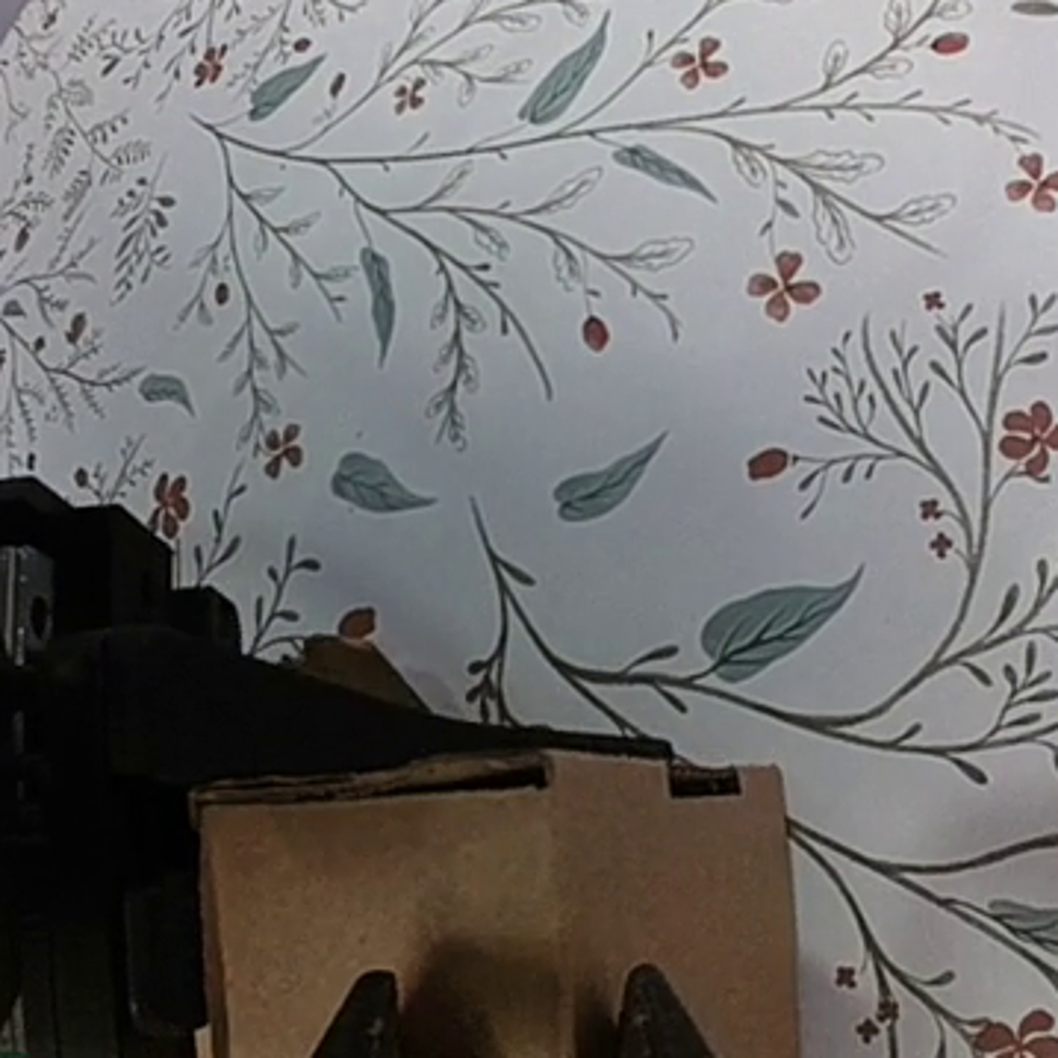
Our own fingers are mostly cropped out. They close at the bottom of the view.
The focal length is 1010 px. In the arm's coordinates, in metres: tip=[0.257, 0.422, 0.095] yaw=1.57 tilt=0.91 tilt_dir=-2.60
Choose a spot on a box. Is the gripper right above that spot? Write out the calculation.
Box: pixel (511, 879)
Spot straight below the gripper: (505, 1009)
Gap right in the image ≈ 0.005 m
Gap up in the image ≈ 0.014 m
Image right, in the arm's axes = (cos(yaw), sin(yaw)) = (cos(1.57), sin(1.57)) = (0.001, 1.000)
Image up, in the arm's axes = (-sin(yaw), cos(yaw)) = (-1.000, 0.001)
Move = gap right × image right + gap up × image up = 0.005 × (0.001, 1.000) + 0.014 × (-1.000, 0.001) = (-0.014, 0.005) m
New position = tip + move = (0.257, 0.422) + (-0.014, 0.005) = (0.243, 0.427) m
Length of the move = √((-0.014)² + 0.005²) = 0.015 m
Lined up (within 0.02 m)? 0.015 < 0.02, so yes
